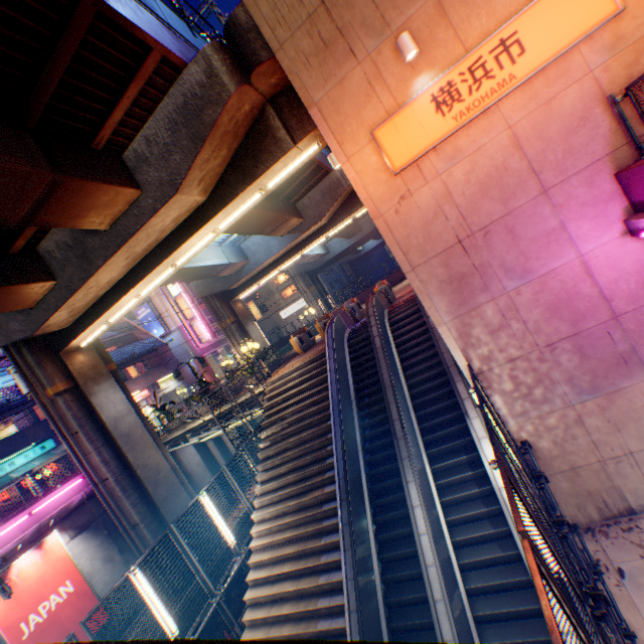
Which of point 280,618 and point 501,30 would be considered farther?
point 280,618

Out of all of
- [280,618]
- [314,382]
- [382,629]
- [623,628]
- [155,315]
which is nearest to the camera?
[623,628]

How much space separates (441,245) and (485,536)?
6.67m

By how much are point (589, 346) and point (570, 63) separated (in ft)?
18.3

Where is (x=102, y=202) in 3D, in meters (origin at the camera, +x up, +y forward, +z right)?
(3.52, 9.49, -6.48)

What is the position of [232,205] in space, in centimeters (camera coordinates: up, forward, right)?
(396, 1098, -304)

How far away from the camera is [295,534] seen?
974 cm

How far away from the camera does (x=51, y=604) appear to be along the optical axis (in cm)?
1249

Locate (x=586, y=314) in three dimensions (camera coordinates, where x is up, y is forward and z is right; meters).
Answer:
(0.16, 6.87, 5.64)

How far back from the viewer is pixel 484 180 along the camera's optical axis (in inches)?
271

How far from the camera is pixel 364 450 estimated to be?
10453mm

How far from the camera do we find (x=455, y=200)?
7.13 m

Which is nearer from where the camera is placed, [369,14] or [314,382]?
[369,14]

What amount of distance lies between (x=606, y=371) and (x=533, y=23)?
7074 millimetres

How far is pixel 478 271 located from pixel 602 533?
6.75 meters

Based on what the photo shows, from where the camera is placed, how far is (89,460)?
1459 cm

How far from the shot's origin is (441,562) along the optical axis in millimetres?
6660

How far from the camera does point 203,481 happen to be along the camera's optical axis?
65.5 ft

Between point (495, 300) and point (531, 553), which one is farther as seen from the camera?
point (495, 300)

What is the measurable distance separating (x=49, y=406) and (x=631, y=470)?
20482 mm

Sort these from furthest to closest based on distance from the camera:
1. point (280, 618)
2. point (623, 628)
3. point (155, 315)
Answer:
point (155, 315)
point (280, 618)
point (623, 628)

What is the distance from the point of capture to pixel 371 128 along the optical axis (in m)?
7.31

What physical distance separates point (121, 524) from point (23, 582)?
3.40 m
